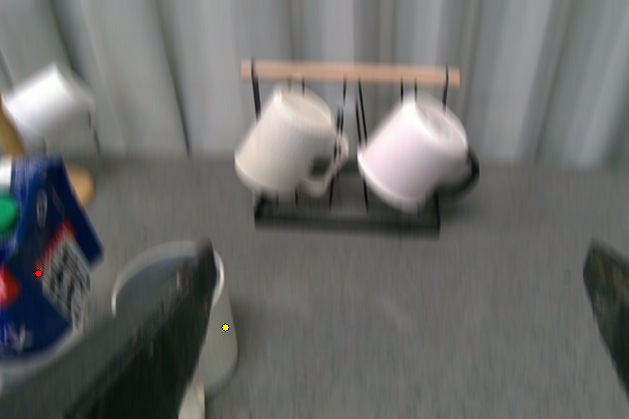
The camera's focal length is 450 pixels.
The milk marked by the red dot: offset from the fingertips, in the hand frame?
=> Left: 7.6 inches, down: 4.7 inches, forward: 4.4 inches
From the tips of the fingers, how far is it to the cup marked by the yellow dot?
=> About 12.0 inches
